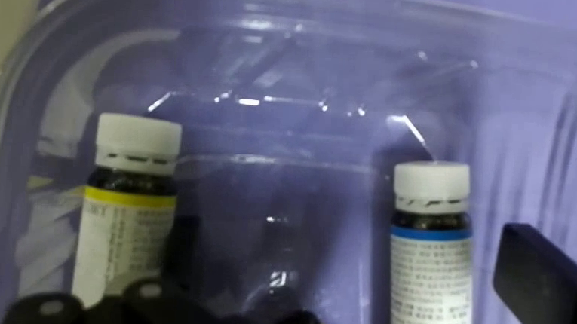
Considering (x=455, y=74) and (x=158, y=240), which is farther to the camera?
(x=455, y=74)

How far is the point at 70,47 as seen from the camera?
6.14 inches

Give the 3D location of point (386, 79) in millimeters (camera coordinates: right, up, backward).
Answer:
(33, 28, -189)

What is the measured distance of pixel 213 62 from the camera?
0.169m

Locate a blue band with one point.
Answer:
[432,234]

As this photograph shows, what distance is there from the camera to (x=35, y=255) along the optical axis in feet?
0.509

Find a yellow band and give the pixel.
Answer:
[130,199]

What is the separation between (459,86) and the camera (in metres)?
0.199

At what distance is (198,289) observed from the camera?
0.170m

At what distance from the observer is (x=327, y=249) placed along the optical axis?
7.23 inches

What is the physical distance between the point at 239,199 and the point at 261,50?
0.047 meters

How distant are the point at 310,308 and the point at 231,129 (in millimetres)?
64

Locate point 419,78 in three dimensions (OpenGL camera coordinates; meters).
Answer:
(0.044, 0.028, -0.194)

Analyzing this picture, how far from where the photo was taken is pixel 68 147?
6.16 inches

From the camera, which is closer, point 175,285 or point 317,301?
point 175,285

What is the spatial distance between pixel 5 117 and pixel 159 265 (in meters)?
0.060

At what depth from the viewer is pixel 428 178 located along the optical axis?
172 mm

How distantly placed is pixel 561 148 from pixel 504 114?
29mm

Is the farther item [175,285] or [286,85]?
[286,85]
